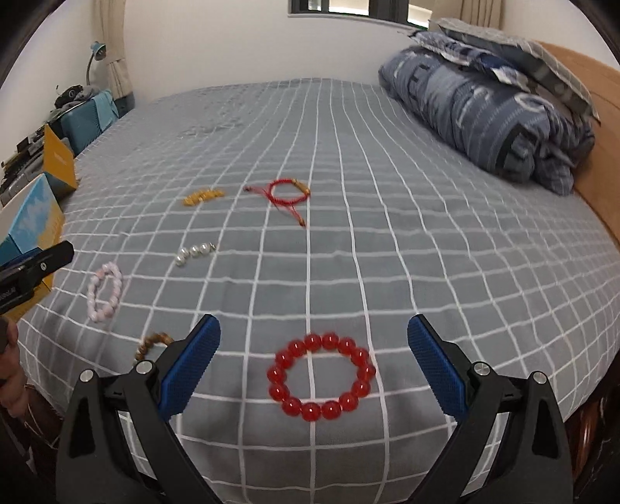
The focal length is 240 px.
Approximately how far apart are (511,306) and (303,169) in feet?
1.180

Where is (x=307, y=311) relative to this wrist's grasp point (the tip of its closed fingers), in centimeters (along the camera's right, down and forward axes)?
(-0.9, 1.4, 7.1)

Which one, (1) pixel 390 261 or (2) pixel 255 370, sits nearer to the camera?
(2) pixel 255 370

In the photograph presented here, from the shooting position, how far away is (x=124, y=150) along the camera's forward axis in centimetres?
55.5

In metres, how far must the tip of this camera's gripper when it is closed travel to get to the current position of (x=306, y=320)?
0.069

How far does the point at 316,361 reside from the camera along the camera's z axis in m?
0.168

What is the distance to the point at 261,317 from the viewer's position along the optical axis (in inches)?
7.59

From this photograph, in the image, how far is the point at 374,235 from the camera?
0.271 m

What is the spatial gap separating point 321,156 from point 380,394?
402 millimetres

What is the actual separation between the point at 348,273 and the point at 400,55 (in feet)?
3.550

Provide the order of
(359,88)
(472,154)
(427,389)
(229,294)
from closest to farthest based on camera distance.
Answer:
(427,389) < (229,294) < (472,154) < (359,88)

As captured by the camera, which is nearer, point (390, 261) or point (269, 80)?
point (390, 261)

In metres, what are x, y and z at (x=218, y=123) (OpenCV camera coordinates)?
(-0.316, -0.415, 0.641)

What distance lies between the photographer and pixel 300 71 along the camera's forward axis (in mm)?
942

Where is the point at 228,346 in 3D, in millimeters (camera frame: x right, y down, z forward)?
(-70, 75, 171)

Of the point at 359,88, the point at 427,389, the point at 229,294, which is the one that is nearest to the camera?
the point at 427,389

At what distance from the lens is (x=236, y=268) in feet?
0.747

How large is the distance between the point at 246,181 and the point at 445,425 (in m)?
0.388

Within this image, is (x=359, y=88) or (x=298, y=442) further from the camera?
(x=359, y=88)

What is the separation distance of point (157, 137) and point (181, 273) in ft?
2.287

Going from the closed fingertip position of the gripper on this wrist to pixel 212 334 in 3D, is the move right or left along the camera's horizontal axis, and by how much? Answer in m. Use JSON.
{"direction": "left", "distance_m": 0.049}

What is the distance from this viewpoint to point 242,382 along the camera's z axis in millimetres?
151

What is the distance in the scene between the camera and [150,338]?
0.516 feet

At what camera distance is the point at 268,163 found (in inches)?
15.78

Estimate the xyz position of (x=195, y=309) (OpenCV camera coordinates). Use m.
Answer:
(-0.109, 0.051, 0.190)

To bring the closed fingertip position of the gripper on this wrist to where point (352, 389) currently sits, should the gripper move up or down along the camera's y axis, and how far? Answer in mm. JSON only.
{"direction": "down", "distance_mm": 62}

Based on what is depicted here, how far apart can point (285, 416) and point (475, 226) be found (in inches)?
12.76
